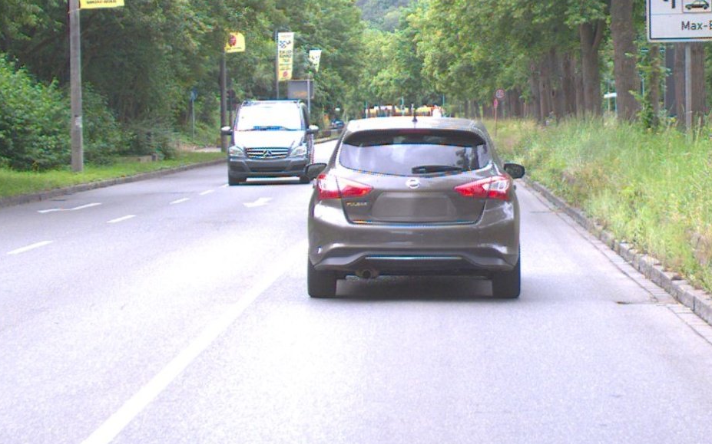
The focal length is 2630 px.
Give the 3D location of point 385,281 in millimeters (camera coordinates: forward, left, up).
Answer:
(20924, -235, -469)

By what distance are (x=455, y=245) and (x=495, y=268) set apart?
38cm

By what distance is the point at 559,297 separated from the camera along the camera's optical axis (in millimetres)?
21763

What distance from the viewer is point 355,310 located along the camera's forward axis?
2028 cm

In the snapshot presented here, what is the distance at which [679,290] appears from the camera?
74.7ft

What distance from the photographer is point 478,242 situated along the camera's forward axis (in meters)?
20.6

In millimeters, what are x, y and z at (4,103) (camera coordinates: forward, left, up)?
(65619, 8706, 2942)

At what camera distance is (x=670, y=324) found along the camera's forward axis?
19.1 m

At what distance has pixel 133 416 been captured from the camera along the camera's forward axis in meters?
13.4

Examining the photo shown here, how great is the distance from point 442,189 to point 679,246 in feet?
15.5

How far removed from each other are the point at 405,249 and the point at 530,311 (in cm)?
111

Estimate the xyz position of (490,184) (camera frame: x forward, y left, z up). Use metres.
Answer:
(20.76, -1.06, 0.29)

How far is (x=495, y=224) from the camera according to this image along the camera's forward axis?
20.7 m

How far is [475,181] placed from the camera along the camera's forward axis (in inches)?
816

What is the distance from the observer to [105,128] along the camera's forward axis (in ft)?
216
